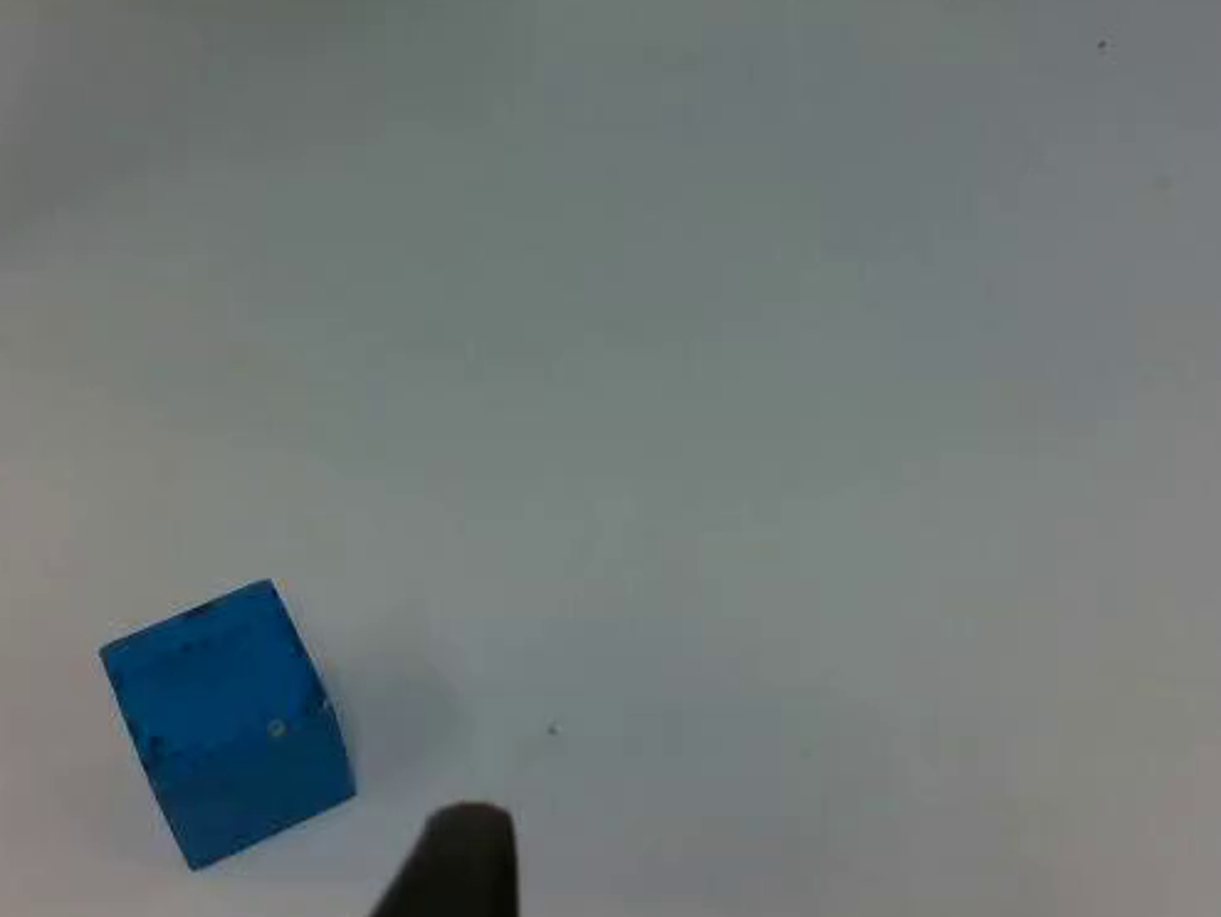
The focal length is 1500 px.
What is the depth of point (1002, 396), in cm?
53.0
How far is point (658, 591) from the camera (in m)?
0.482
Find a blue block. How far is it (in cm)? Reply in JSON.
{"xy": [226, 720], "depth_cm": 39.8}
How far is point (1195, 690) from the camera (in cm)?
45.3
